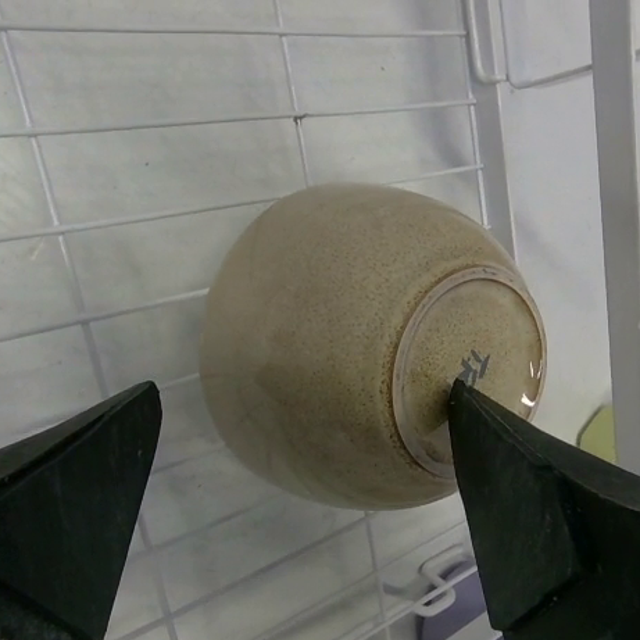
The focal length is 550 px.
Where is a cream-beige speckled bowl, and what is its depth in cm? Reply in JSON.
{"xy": [360, 297], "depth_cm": 14.2}
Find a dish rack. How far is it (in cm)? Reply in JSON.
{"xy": [74, 153], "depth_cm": 19.1}
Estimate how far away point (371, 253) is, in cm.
14.7
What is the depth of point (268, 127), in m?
0.228
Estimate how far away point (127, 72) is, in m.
0.197
